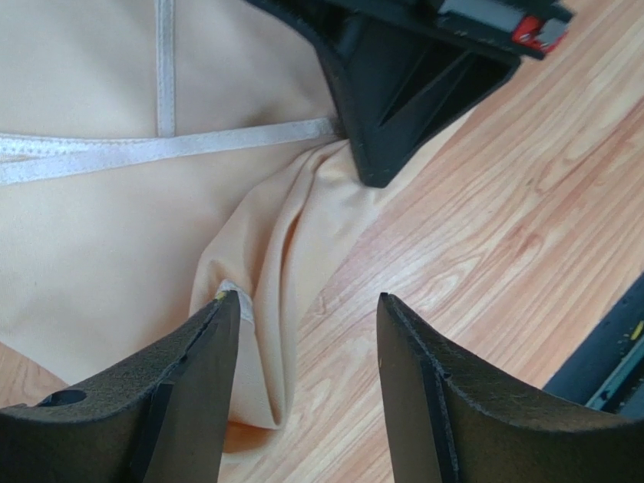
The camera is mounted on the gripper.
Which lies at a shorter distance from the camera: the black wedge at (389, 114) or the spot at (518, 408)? spot at (518, 408)
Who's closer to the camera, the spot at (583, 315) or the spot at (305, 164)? spot at (305, 164)
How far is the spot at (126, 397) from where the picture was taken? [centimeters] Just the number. 7.3
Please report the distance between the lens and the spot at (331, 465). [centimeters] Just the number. 22.5
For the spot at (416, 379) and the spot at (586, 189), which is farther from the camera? spot at (586, 189)
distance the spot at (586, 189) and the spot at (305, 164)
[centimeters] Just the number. 15.6
